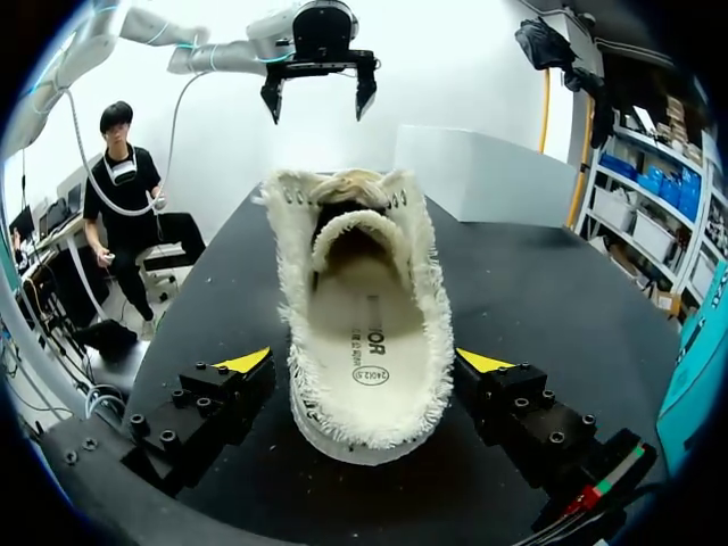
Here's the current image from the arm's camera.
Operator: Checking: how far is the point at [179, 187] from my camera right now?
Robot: The camera is separated from the point at [179, 187] by 1.259 meters.
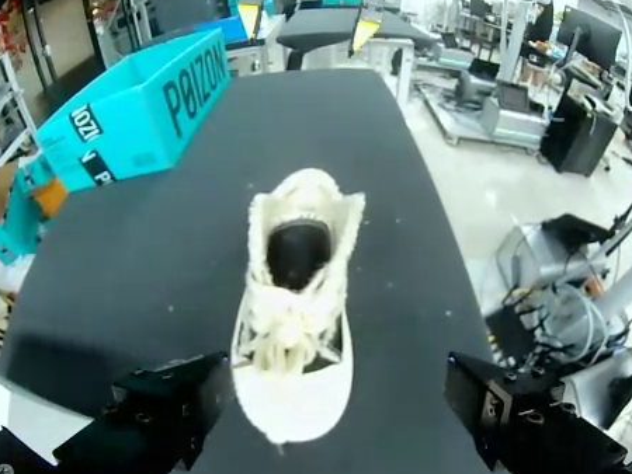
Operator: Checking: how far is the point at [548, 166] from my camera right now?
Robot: The camera is separated from the point at [548, 166] by 1.597 meters.
